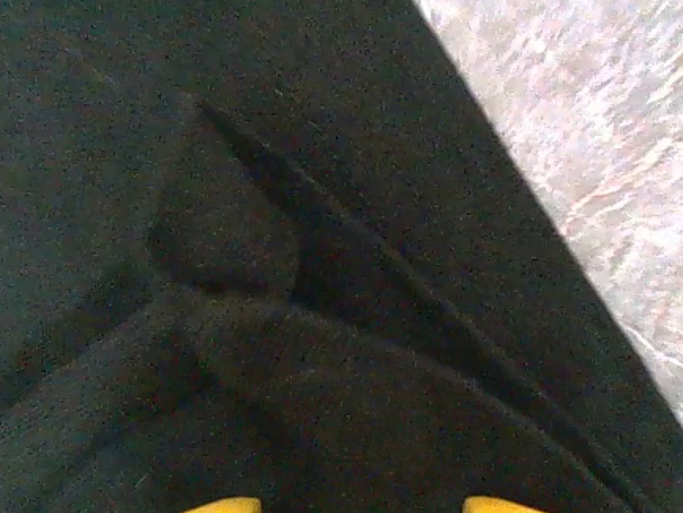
1. Taking depth into account, what's the distance between the shirt seen at x=87, y=158 and the spot at x=226, y=452?
A string stretched from the shirt seen at x=87, y=158 to the spot at x=226, y=452 would measure 5cm.
2. Taking depth into account, what's the distance between the spot at x=130, y=172 and the spot at x=425, y=177?
A string stretched from the spot at x=130, y=172 to the spot at x=425, y=177 would measure 5cm.
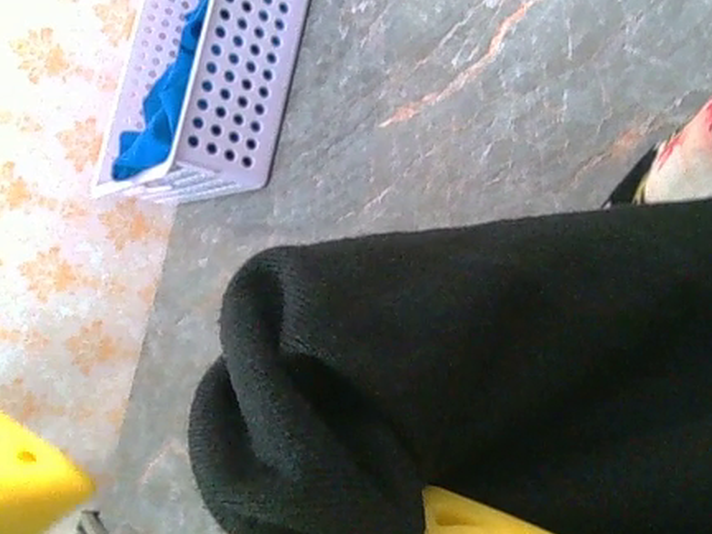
3. Taking depth into account, what's the distance between the spot at x=587, y=74 and the spot at x=27, y=404?
A string stretched from the spot at x=587, y=74 to the spot at x=27, y=404 would measure 64cm.
4. Taking depth into account, what's the distance between the spot at x=65, y=182 and the spot at x=320, y=139?
A string stretched from the spot at x=65, y=182 to the spot at x=320, y=139 would measure 35cm.
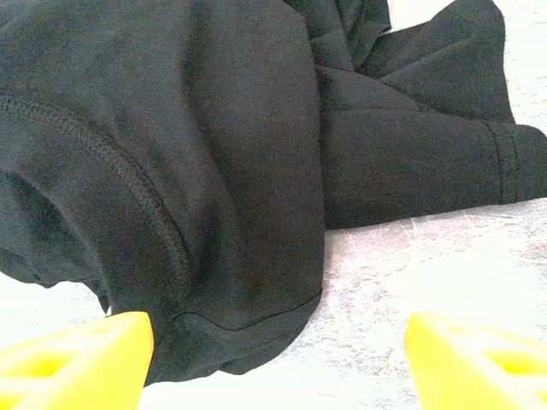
5. Taking depth into account, what's the distance between the spot at x=313, y=14 and the black soft-fabric t-shirt seen at x=214, y=128?
A string stretched from the spot at x=313, y=14 to the black soft-fabric t-shirt seen at x=214, y=128 would measure 10cm.
6. Taking depth into account, what's the distance between the spot at x=133, y=87 and the spot at x=192, y=85?
A string stretched from the spot at x=133, y=87 to the spot at x=192, y=85 would measure 2cm.
